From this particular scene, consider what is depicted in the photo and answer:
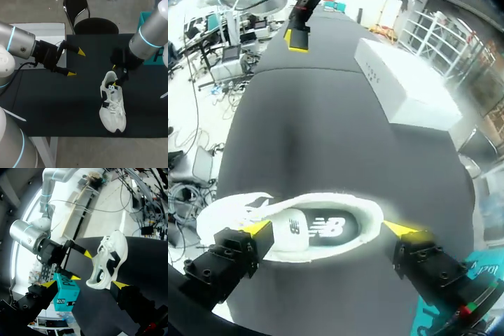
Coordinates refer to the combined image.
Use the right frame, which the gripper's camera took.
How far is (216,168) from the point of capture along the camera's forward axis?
2.712 feet

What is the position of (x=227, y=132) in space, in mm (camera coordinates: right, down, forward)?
(-989, -338, 1067)

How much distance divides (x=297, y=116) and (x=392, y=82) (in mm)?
260

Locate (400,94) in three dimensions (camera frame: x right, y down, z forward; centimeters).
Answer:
(15.7, -17.9, 30.3)

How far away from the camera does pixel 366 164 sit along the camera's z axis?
30.5 centimetres

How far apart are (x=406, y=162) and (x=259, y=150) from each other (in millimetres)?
332

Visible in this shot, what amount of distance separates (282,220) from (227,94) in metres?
1.84

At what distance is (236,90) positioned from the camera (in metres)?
1.25

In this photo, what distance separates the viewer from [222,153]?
971 mm

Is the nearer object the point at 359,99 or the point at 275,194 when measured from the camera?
the point at 275,194

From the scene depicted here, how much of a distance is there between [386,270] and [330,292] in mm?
118

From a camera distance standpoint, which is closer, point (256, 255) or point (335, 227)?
point (256, 255)

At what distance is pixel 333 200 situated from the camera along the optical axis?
0.19 meters

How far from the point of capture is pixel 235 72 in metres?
1.18

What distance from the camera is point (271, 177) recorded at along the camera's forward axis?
0.841ft

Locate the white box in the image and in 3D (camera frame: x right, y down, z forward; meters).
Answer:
[406, 91], at (0.167, -0.179, 0.285)

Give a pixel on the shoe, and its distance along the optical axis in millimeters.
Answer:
(313, 227), 195 millimeters

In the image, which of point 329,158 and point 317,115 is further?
point 317,115

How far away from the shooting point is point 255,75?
36.4cm
